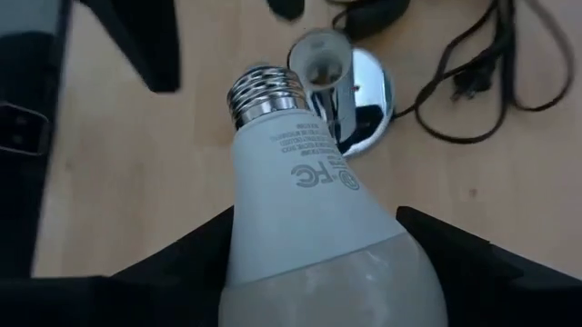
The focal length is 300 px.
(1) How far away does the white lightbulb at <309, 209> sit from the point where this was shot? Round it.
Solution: 0.07 meters
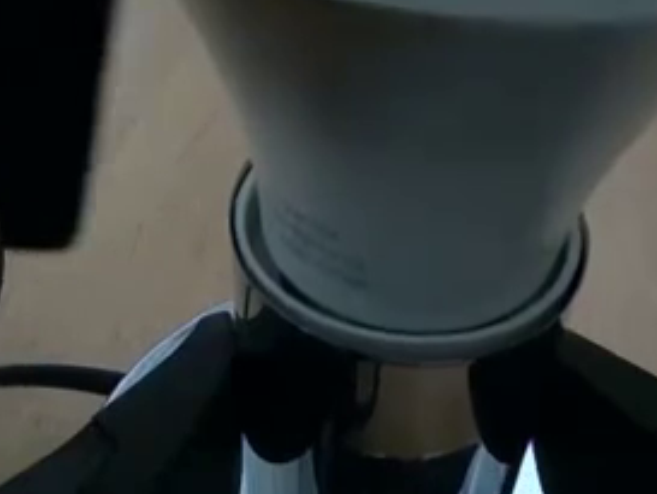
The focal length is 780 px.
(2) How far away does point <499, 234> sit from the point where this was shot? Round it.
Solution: 0.07 meters
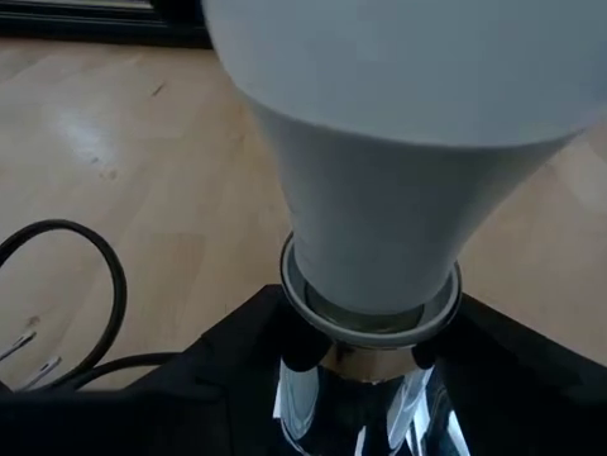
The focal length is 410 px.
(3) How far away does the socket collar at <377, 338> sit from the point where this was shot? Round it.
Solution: 0.08 meters
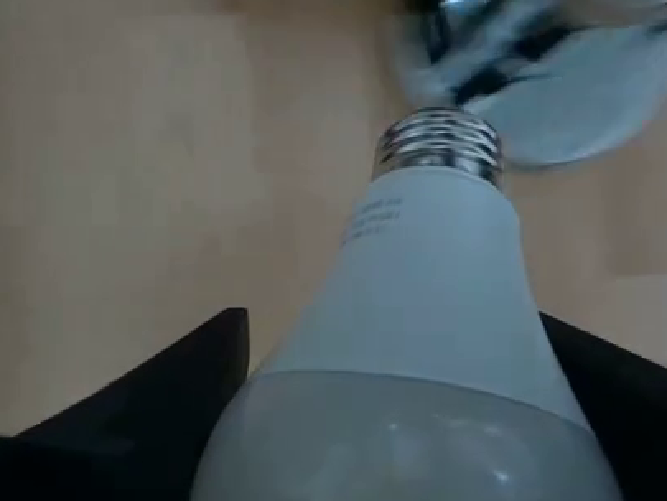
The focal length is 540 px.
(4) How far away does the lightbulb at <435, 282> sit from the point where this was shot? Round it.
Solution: 0.07 meters
